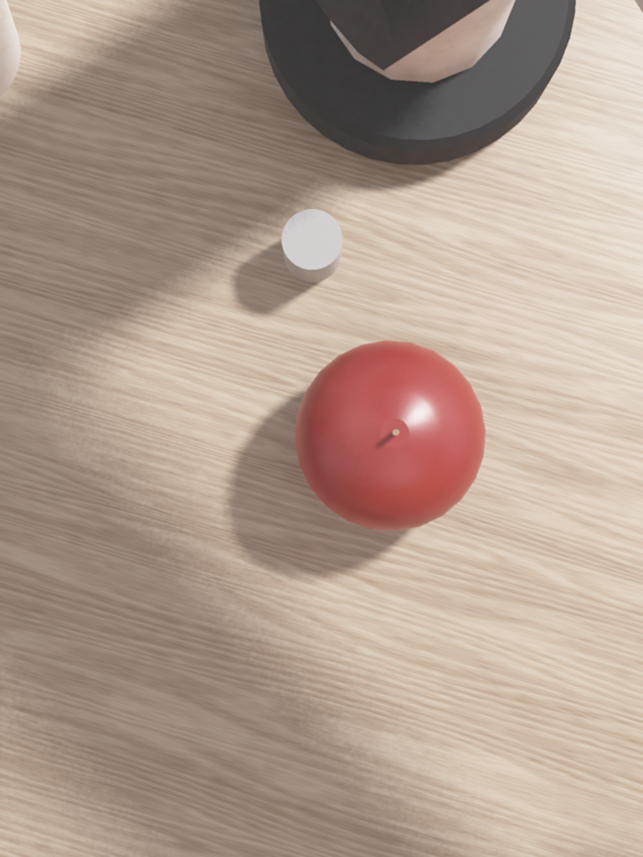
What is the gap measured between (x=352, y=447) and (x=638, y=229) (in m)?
0.188

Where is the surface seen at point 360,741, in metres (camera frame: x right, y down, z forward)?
(0.018, 0.146, 0.622)

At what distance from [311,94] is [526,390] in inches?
6.66

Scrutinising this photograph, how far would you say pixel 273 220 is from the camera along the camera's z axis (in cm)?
63.1

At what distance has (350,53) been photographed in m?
0.599

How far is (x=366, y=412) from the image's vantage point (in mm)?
552

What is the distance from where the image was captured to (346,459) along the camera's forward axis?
555 millimetres

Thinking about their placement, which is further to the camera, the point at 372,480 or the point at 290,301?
the point at 290,301

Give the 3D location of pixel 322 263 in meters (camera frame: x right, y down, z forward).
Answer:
(0.001, -0.073, 0.592)

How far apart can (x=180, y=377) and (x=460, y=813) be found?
242 mm

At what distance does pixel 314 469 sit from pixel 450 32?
187 millimetres

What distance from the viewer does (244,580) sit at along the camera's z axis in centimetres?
62.5

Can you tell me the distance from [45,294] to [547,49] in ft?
0.843

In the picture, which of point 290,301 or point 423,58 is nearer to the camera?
point 423,58

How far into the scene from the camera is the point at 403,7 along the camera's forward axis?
425mm

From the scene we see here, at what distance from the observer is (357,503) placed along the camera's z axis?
56.3 centimetres

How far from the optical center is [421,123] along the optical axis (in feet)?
1.961

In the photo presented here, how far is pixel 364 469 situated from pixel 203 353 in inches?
4.65

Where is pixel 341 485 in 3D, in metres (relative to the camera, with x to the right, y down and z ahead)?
(0.008, 0.024, 0.561)

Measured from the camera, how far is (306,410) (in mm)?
572

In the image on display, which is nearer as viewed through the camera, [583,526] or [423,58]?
[423,58]
